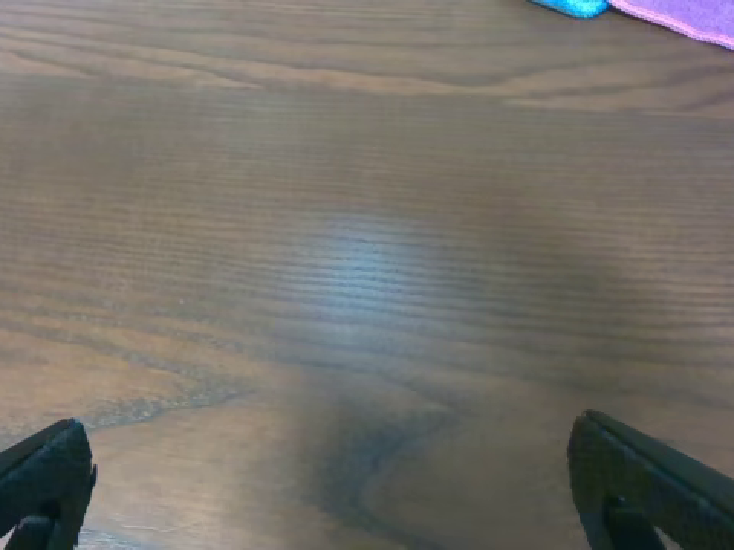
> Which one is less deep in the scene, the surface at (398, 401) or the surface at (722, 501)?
the surface at (722, 501)
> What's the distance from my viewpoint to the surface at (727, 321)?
226 millimeters
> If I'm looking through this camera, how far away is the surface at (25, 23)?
312 millimeters
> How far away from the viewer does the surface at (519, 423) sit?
197 millimeters
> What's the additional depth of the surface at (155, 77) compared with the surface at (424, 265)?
57 millimeters
